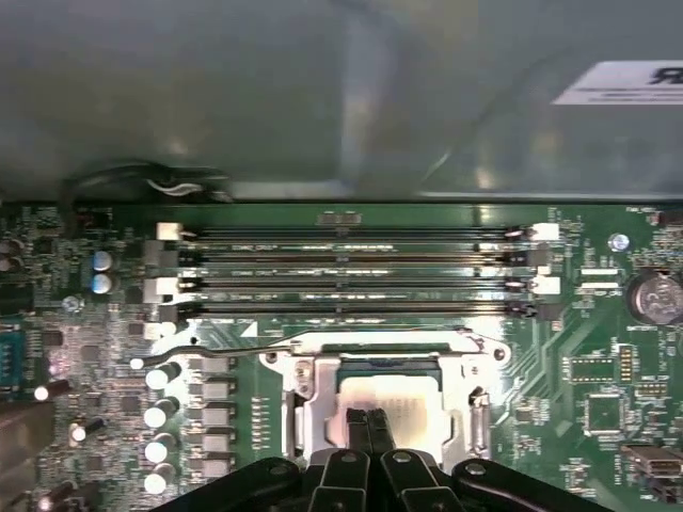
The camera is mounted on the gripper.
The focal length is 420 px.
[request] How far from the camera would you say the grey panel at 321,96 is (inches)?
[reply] 3.3
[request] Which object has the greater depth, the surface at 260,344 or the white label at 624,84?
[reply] surface at 260,344
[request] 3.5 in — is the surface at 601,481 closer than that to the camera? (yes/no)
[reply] No
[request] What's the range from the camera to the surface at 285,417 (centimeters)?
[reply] 16.8
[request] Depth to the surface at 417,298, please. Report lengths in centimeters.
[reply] 17.4
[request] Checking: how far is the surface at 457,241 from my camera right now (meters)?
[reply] 0.174
